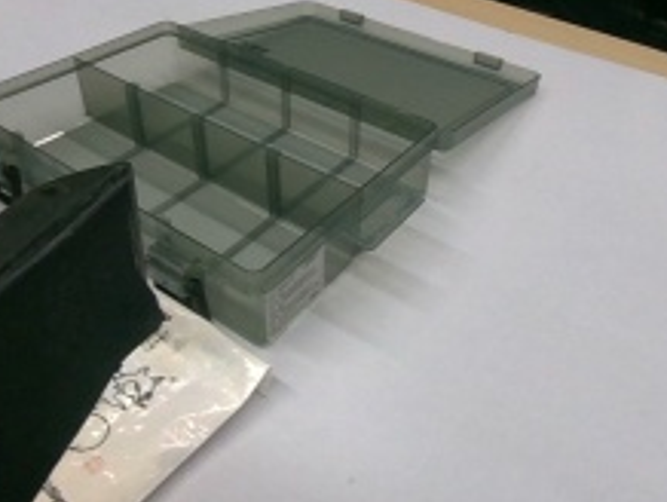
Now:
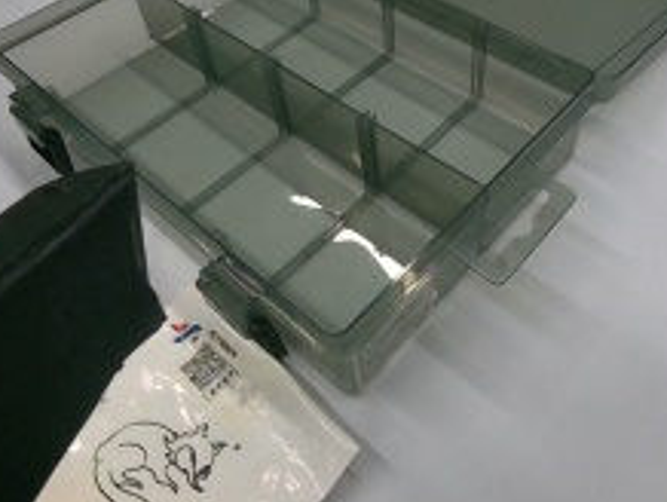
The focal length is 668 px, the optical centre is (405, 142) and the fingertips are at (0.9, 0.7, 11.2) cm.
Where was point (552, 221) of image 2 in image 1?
[407, 213]
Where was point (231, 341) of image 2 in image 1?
[167, 310]
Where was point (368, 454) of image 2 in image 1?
[275, 382]
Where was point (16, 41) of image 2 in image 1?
out of view
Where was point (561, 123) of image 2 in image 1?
[413, 155]
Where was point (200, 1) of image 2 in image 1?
[138, 81]
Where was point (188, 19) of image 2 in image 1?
[128, 93]
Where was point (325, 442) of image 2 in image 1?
[243, 367]
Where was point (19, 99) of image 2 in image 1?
out of view
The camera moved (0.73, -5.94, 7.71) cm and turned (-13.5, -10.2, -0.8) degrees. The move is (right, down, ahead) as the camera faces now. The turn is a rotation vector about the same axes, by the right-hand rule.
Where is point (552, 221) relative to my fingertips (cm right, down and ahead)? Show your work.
Same point in image 1: (407, 213)
Lens distortion: small
Corrected for the turn = (407, 213) rotated by (13.5, 10.2, 0.8) degrees = (528, 55)
Disparity in y = 55 - 221 = -166 px
Pixels from centre = 55 - 142 = -87 px
Depth = (focal length * move down - pixels from centre * move ahead) / disparity = (668 * (-5.94) - (-87) * 7.71) / (-166) = (-3967.92 - (-670.77)) / (-166) = -3297.15 / (-166) = 19.9 cm
Right of the camera = (x - centre x) * depth / focal length = (552 - 405) * 19.9 / 668 = 4.4 cm
Down from the camera = (y - centre y) * depth / focal length = (221 - 142) * 19.9 / 668 = 2.4 cm
From the fingertips = (right, down, depth) - fingertips = (4.4, 2.4, 19.9) - (0.9, 0.7, 11.2) = (3.5, 1.7, 8.7) cm
Would closing now pinch that exact spot? no
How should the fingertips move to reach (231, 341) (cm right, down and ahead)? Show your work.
Same point in image 1: (167, 310)
Lens distortion: small
Corrected for the turn = (167, 310) rotated by (13.5, 10.2, 0.8) degrees = (298, 143)
Disparity in y = 143 - 341 = -198 px
Pixels from centre = 143 - 142 = 1 px
Depth = (focal length * move down - pixels from centre * move ahead) / disparity = (668 * (-5.94) - 1 * 7.71) / (-198) = (-3967.92 - 7.71) / (-198) = -3975.63 / (-198) = 20.1 cm
Right of the camera = (x - centre x) * depth / focal length = (231 - 405) * 20.1 / 668 = -5.2 cm
Down from the camera = (y - centre y) * depth / focal length = (341 - 142) * 20.1 / 668 = 6.0 cm
From the fingertips = (right, down, depth) - fingertips = (-5.2, 6.0, 20.1) - (0.9, 0.7, 11.2) = (-6.1, 5.3, 8.9) cm
Would closing now pinch that exact spot? no
